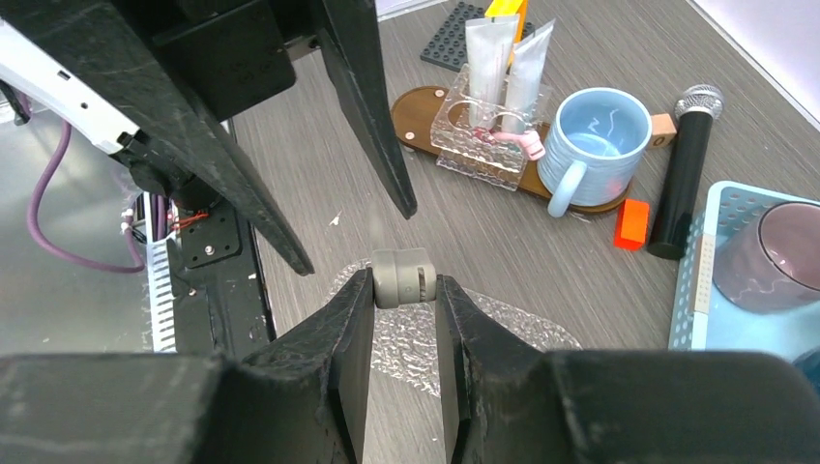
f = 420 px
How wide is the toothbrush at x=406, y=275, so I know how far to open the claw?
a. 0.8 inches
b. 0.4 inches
a
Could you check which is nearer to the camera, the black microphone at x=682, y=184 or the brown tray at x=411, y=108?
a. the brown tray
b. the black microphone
b
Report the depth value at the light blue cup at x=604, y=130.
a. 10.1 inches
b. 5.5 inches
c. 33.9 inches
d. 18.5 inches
d
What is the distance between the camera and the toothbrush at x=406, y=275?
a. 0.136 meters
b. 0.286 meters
a
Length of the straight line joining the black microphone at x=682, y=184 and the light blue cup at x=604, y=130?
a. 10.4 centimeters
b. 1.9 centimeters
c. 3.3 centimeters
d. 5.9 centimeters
a
